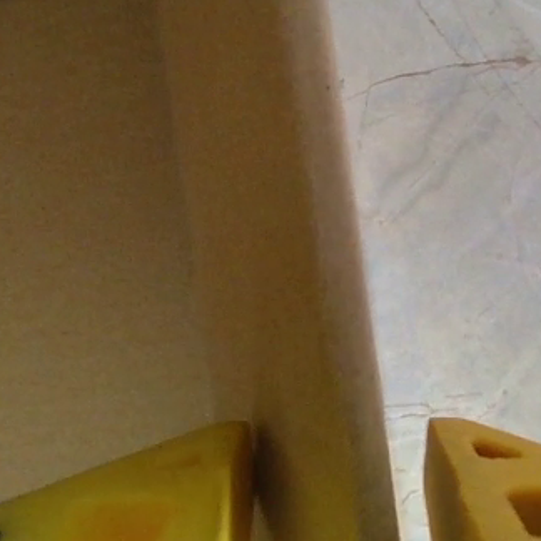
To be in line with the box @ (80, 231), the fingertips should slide 4.6 centimetres to the left.
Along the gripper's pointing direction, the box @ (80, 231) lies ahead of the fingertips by 3.6 centimetres.
